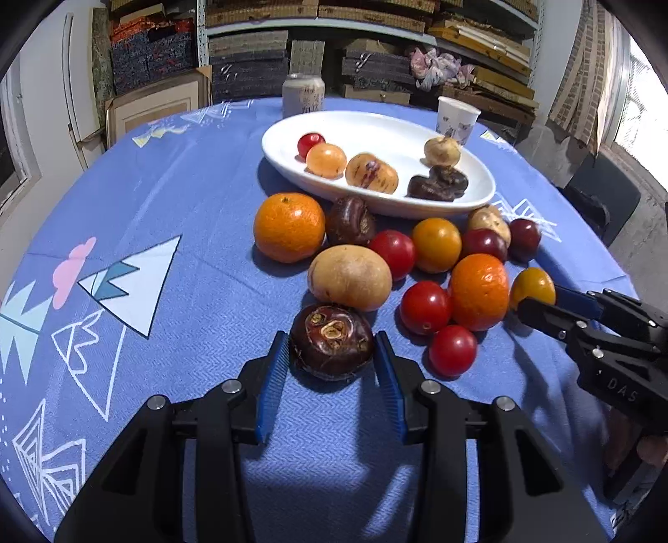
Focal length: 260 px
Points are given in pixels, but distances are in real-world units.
distance from point x=311, y=155 to point x=173, y=184 is roughly 0.160 m
Of point x=266, y=482 and point x=418, y=123, the one in front from the camera's view is point x=266, y=482.
Point x=287, y=244 has a depth from the camera of 0.149 m.
Judging by eye, point x=311, y=155 is 0.219 m from the camera.
The real-world distance between point x=325, y=103 and point x=418, y=123 is approximately 0.198 m.
Of point x=173, y=184 and point x=325, y=103, the one farther from the camera is point x=325, y=103.
The range from the camera to point x=348, y=463 is 0.096 m.
